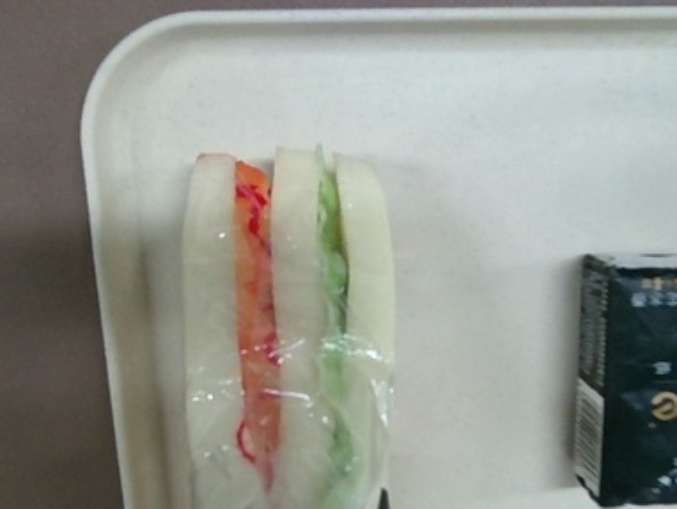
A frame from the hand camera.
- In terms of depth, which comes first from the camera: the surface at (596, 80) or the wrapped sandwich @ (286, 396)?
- The wrapped sandwich @ (286, 396)
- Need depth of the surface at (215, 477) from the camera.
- Around 0.132 m
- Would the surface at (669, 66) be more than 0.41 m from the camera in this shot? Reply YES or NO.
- NO
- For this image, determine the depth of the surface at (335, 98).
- Around 0.205 m
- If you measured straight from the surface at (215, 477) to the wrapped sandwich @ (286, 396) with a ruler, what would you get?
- Around 0.021 m
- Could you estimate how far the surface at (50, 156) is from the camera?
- Around 0.207 m
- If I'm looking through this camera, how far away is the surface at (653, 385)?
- Around 0.185 m
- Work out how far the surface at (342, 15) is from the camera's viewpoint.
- Around 0.198 m
